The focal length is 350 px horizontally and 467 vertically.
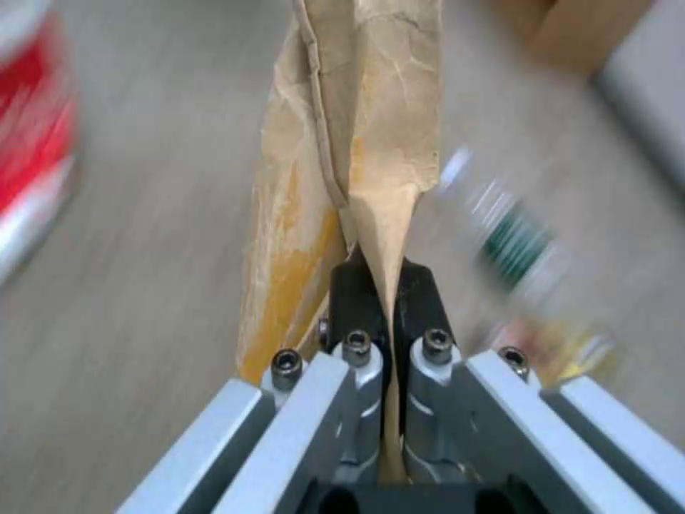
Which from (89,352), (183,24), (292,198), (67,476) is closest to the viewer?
(292,198)

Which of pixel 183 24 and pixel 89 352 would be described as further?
pixel 183 24

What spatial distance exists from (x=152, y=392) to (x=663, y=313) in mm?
877

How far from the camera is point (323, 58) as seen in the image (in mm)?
136

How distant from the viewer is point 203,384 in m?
0.297

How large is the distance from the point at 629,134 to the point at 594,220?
0.351 meters

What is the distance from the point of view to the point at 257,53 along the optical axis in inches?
21.69

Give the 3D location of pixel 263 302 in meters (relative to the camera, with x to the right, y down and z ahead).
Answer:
(-0.034, 0.014, 0.147)

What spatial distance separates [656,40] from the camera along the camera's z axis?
84.3 cm

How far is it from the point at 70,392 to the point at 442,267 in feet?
1.352

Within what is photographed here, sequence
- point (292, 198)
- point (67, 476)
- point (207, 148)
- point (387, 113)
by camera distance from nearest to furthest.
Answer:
1. point (387, 113)
2. point (292, 198)
3. point (67, 476)
4. point (207, 148)

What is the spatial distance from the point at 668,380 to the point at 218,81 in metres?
0.818

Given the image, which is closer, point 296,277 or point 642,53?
point 296,277

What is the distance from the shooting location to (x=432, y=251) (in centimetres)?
48.9

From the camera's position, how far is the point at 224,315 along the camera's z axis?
0.334 meters

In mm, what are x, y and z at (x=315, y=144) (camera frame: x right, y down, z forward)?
(-11, -35, 141)

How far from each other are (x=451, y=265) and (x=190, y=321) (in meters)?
0.342

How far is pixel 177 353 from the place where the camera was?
0.987 ft

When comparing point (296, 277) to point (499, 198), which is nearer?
point (296, 277)

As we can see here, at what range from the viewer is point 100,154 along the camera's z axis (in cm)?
36.1

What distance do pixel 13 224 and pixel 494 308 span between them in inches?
20.48

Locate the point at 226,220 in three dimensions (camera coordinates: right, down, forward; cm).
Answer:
(-13.0, -3.2, 38.7)

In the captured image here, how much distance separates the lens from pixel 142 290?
31.4 cm
